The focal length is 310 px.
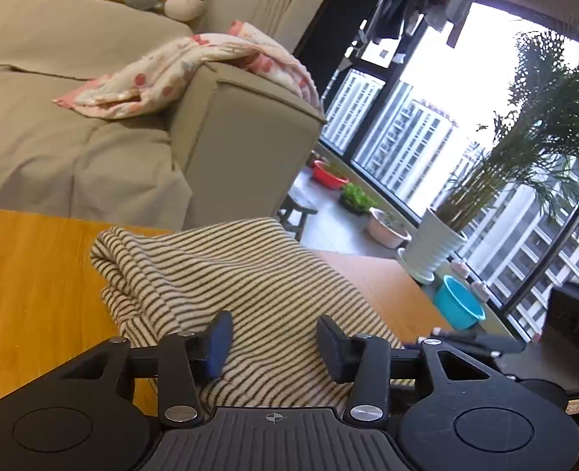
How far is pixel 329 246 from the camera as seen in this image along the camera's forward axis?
5.718ft

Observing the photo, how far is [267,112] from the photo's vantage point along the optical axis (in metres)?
0.53

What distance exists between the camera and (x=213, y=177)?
0.56 metres

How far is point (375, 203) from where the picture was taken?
2525mm

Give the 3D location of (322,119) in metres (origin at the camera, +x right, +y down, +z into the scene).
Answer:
(0.067, -0.228, 0.592)

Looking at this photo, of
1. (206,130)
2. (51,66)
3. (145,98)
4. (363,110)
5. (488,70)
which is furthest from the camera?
(363,110)

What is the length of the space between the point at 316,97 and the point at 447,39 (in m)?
1.76

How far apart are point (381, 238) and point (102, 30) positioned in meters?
1.97

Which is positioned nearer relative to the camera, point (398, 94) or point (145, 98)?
point (145, 98)

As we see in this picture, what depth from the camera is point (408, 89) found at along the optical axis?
2.44m

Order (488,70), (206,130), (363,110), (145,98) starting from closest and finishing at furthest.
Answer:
(206,130), (145,98), (488,70), (363,110)

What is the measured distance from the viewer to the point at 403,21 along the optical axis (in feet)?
6.51

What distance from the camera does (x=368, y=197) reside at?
2.60 m

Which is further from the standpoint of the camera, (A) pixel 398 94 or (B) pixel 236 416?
(A) pixel 398 94

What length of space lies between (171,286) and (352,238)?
190.5 cm

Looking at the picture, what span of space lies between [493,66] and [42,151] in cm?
256.1

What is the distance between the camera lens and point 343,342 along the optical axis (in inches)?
4.22

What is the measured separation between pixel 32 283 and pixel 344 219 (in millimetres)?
2103

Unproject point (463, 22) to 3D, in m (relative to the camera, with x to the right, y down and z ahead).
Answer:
(1.226, -1.474, 1.558)

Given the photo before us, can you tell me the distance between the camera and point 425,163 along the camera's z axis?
7.770 ft

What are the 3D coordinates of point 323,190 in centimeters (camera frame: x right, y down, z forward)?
(27.7, -35.7, 250.6)

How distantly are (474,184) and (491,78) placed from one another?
926mm

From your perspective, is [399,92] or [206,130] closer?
[206,130]
